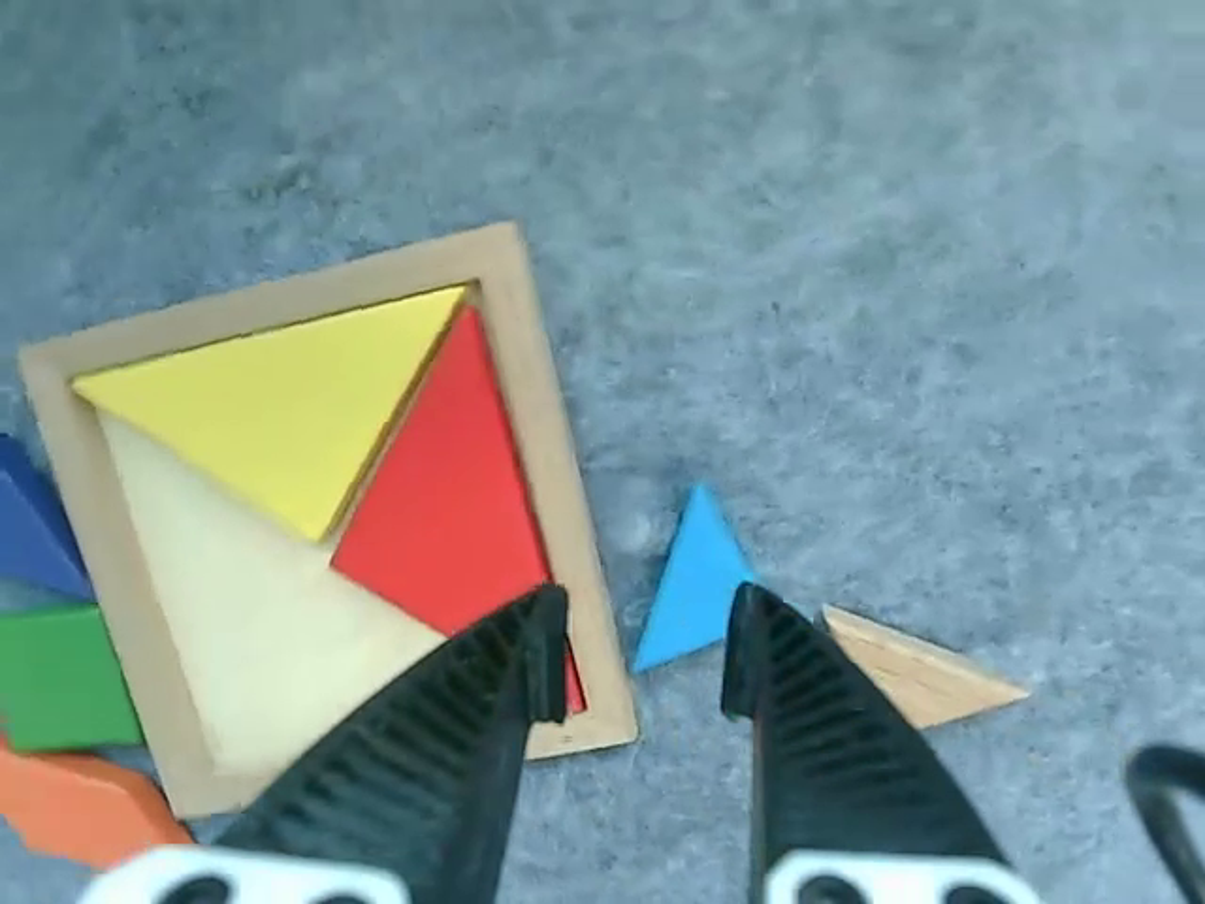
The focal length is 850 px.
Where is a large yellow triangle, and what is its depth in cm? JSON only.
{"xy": [283, 413], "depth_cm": 19.4}
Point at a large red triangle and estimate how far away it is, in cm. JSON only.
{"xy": [441, 537], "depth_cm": 19.6}
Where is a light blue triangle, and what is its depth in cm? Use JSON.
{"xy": [705, 569], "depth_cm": 18.8}
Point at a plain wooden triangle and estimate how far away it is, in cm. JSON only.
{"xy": [934, 686], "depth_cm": 18.8}
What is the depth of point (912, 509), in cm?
18.7
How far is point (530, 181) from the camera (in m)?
0.188
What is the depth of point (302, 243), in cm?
19.6
